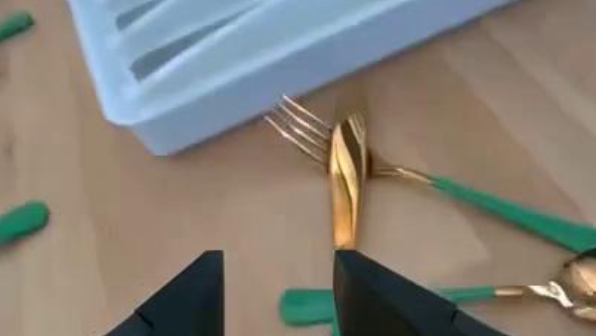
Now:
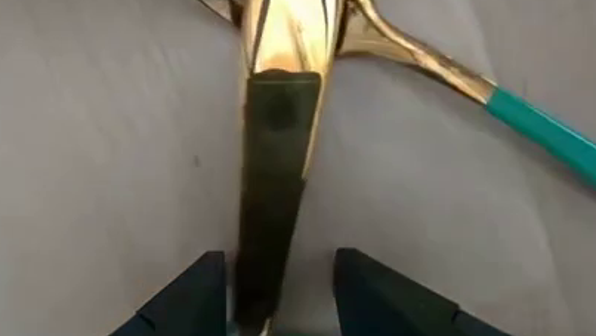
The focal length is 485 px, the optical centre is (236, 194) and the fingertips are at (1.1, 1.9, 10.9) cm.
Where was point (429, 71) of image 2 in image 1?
[407, 176]
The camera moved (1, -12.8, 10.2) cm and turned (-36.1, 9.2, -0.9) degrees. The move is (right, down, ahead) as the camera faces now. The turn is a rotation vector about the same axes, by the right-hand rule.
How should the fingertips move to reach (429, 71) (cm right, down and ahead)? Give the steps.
Same point in image 1: (407, 176)
Lens distortion: small
Corrected for the turn = (407, 176) rotated by (36.1, -9.2, 0.9) degrees = (356, -175)
Disparity in y = -175 − 71 = -246 px
Pixels from centre = -175 − 194 = -369 px
Depth = (focal length × move down − pixels from centre × move ahead) ÷ disparity = (485 × (-12.8) − (-369) × 10.2) ÷ (-246) = (-6208 − (-3763.8)) ÷ (-246) = -2444.2 ÷ (-246) = 9.9 cm
Right of the camera = (x − centre x) × depth ÷ focal length = (429 − 236) × 9.9 ÷ 485 = 3.9 cm
Down from the camera = (y − centre y) × depth ÷ focal length = (71 − 194) × 9.9 ÷ 485 = -2.5 cm
From the fingertips = (right, down, depth) − fingertips = (3.9, -2.5, 9.9) − (1.1, 1.9, 10.9) = (2.8, -4.4, -1.0) cm
Would closing now pinch that exact spot? no
